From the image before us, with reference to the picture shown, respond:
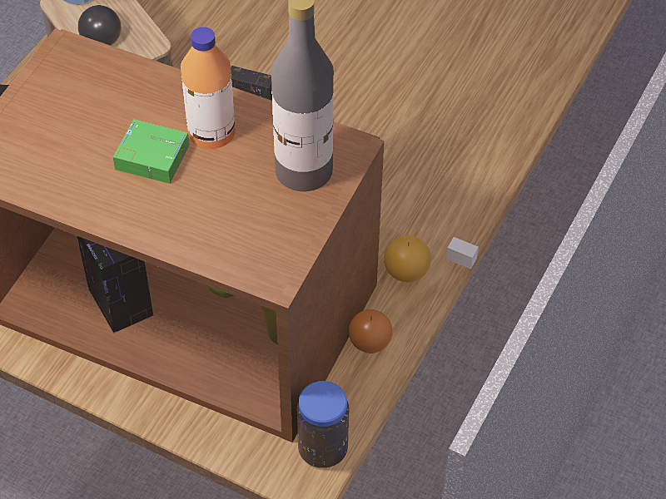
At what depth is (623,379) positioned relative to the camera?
2957 millimetres

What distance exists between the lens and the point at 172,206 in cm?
188.1

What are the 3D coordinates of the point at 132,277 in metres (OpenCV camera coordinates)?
(-0.284, 0.040, 2.064)

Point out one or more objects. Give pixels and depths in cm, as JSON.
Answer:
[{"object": "box", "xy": [116, 284], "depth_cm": 205.8}, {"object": "bottle", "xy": [302, 105], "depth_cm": 176.5}]

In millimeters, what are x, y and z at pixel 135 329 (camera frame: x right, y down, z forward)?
(-291, 118, 2144)

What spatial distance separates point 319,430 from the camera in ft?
6.362

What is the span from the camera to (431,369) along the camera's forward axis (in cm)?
296.8

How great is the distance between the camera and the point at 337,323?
2059 mm

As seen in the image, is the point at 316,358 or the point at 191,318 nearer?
the point at 316,358

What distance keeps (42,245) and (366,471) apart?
895mm

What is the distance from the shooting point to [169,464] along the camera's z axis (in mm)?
2834

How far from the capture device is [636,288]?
281.5 centimetres

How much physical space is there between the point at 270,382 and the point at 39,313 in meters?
0.365

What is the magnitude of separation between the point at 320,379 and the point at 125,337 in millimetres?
298

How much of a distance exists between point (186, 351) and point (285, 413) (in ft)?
0.693

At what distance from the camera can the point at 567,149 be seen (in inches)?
131.05

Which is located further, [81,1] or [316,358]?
[81,1]

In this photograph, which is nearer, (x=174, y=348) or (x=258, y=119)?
(x=258, y=119)
